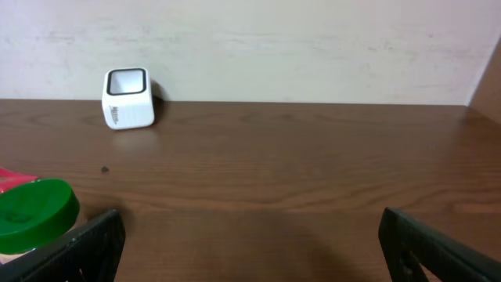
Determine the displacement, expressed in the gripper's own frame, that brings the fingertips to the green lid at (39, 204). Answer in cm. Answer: The gripper should go 17.5 cm left, 6.5 cm down and 9.5 cm forward.
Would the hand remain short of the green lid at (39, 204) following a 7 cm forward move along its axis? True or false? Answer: True.
